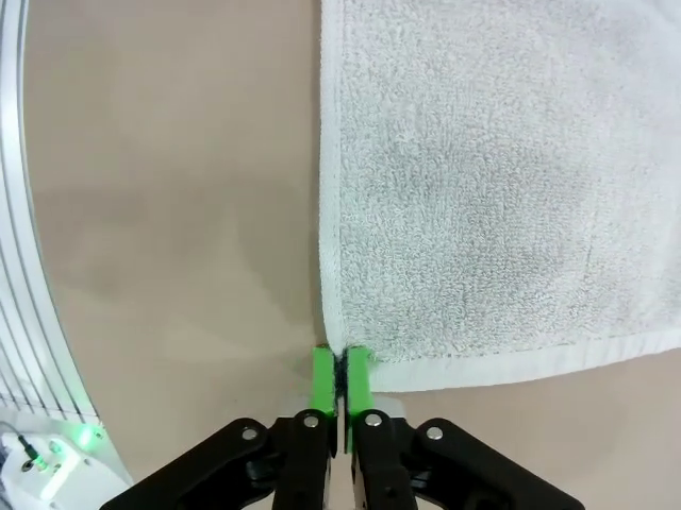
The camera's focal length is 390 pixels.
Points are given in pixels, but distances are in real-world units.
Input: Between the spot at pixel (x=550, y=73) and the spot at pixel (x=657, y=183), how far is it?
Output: roughly 0.076 meters
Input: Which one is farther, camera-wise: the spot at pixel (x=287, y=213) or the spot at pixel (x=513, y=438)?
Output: the spot at pixel (x=513, y=438)
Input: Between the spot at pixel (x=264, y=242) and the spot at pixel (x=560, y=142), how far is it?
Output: roughly 0.118 meters
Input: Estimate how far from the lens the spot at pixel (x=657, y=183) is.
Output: roughly 0.131 meters
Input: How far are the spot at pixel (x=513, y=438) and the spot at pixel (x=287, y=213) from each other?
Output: roughly 0.164 meters
